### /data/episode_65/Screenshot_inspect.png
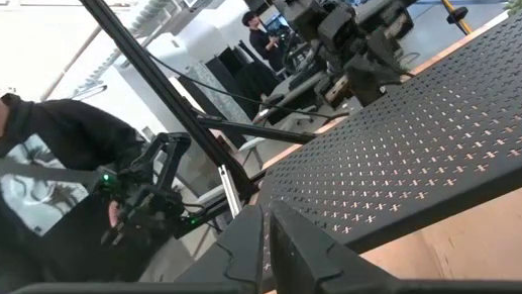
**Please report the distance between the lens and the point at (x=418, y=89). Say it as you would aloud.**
three hundred twenty-two millimetres

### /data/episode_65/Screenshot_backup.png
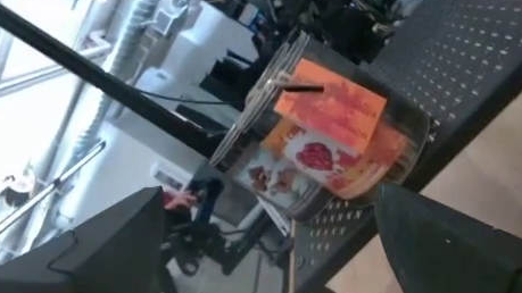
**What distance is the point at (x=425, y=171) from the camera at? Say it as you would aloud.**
two hundred eleven millimetres

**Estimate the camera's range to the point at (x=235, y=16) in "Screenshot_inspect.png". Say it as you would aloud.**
three thousand six hundred sixty-five millimetres

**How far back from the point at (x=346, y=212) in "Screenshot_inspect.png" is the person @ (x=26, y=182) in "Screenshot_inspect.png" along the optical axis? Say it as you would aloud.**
five hundred fifty-nine millimetres

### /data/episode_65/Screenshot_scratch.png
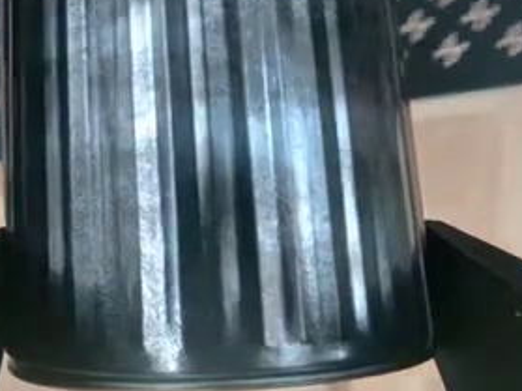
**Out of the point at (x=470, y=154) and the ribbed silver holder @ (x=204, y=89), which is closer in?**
the ribbed silver holder @ (x=204, y=89)

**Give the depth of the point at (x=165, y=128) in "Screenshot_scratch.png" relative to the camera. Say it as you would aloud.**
eighty-two millimetres

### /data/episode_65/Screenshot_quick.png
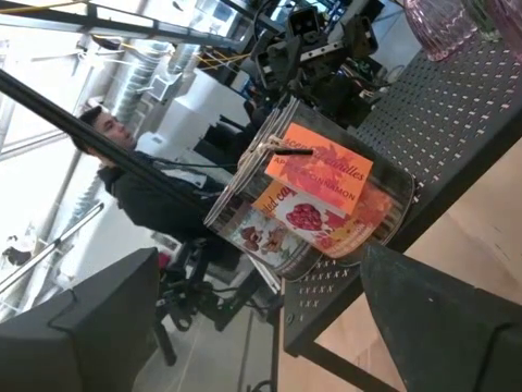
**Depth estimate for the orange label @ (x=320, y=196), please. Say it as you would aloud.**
one hundred ninety-nine millimetres

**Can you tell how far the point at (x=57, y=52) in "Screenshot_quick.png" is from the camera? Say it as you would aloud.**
two thousand seven hundred twenty-three millimetres

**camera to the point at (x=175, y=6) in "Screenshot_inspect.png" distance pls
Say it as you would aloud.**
three thousand seven hundred ten millimetres

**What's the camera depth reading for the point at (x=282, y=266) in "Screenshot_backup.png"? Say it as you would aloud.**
six hundred sixty-one millimetres

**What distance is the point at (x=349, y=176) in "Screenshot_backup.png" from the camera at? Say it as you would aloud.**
two hundred nineteen millimetres

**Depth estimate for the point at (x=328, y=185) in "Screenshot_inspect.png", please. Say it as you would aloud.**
two hundred seventy-four millimetres

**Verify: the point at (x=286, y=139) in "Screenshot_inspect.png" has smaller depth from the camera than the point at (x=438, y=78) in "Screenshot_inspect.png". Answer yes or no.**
no

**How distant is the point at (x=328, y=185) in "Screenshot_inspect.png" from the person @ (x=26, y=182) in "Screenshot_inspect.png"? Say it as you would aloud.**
eight hundred thirty-one millimetres

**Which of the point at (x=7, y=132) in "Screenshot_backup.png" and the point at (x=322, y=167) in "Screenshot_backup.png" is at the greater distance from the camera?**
the point at (x=7, y=132) in "Screenshot_backup.png"

